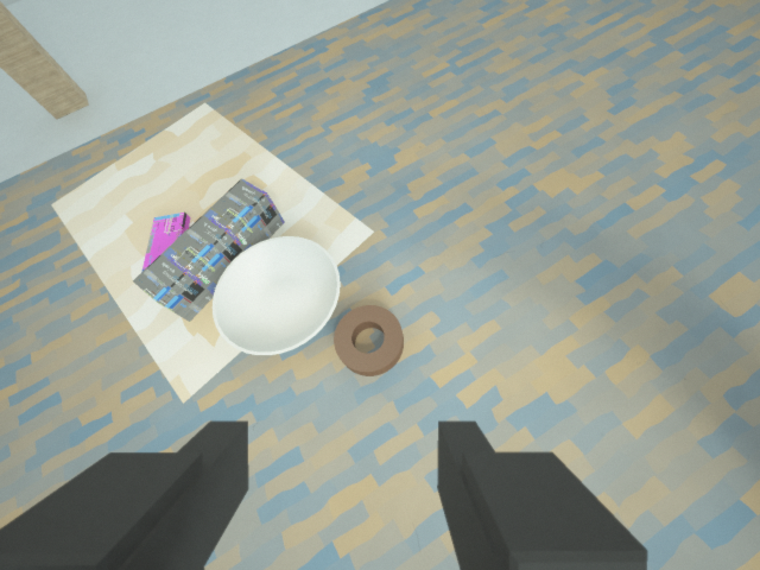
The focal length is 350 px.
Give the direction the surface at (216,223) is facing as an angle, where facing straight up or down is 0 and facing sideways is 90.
0 degrees
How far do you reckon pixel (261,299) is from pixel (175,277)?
3 inches
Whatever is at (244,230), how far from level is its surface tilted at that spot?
90 degrees
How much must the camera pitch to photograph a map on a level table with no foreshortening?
28 degrees
